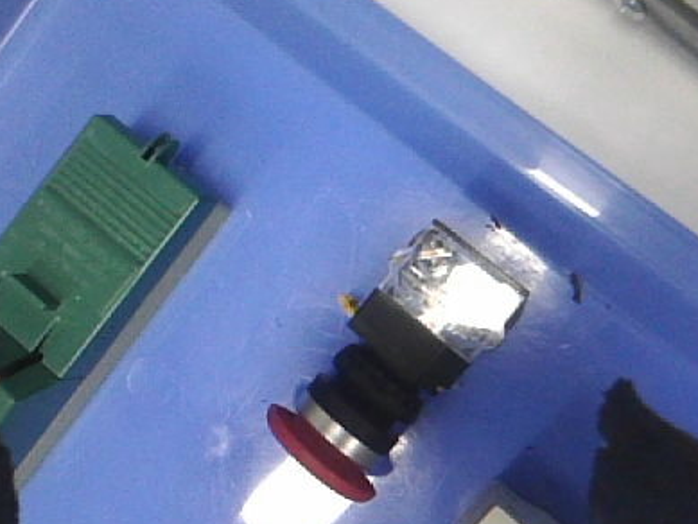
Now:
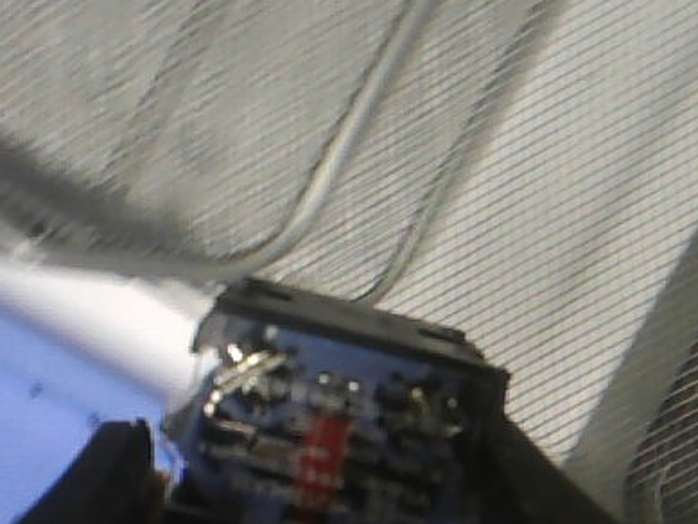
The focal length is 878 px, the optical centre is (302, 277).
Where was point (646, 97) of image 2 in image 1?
out of view
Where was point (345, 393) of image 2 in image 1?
moved
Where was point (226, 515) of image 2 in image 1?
moved
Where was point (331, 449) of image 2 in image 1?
moved
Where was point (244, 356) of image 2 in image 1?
moved
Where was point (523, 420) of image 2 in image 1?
out of view
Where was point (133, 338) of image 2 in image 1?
[651, 171]
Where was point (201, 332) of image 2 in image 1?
moved
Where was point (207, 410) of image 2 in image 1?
moved
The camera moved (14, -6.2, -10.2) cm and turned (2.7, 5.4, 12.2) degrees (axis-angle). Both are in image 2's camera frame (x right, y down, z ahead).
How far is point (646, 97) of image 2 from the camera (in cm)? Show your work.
In image 1: out of view, so can't triangulate
Estimated depth ~ 34.0 cm
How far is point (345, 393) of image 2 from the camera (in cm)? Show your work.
In image 1: it moved, so can't triangulate
Estimated depth ~ 10.5 cm
